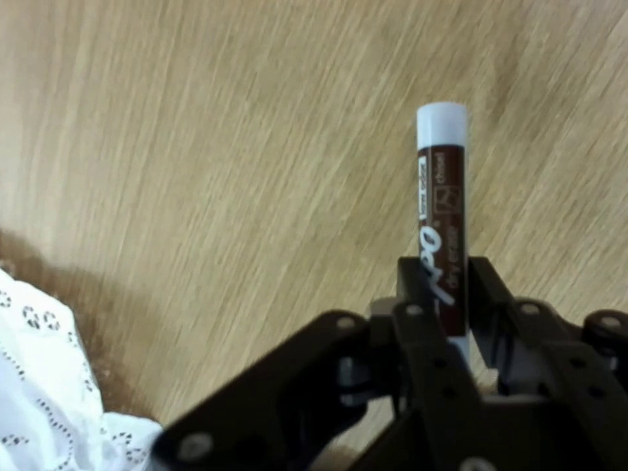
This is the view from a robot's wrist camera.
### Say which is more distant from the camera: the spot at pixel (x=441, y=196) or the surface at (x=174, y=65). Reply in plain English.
The surface at (x=174, y=65), it's more distant.

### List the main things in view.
Dry erase marker, black gripper, white patterned cloth, wood-grained surface

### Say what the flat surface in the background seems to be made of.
Wood or wood-look laminate

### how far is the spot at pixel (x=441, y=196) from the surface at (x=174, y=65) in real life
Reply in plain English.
Around 132 mm.

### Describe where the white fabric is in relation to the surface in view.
The white fabric is lying on the wood-grained surface.

